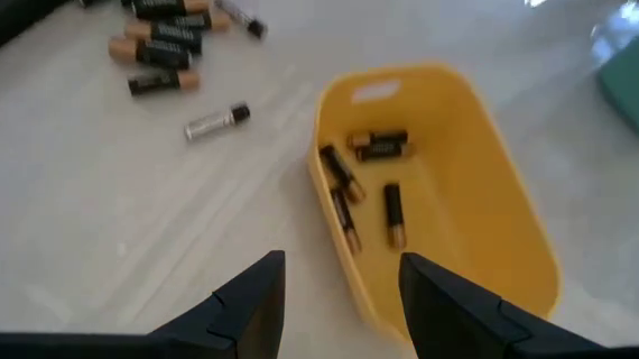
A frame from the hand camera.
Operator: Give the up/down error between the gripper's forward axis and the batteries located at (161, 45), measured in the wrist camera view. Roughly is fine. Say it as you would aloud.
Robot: seven centimetres up
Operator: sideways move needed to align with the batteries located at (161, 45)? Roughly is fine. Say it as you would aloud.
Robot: ten centimetres to the left
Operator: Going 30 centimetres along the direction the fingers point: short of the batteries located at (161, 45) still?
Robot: no
